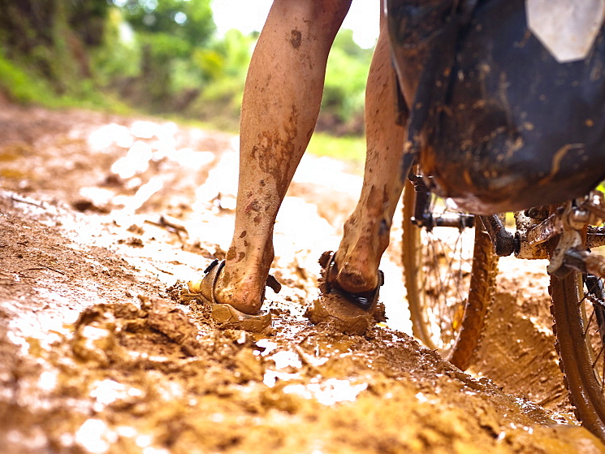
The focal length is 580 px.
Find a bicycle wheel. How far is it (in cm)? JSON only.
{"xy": [447, 278], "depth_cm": 135.3}
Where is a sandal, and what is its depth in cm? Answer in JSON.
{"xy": [226, 308], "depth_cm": 79.3}
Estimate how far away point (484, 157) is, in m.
0.603
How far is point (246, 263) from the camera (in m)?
0.817
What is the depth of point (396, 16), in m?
0.623
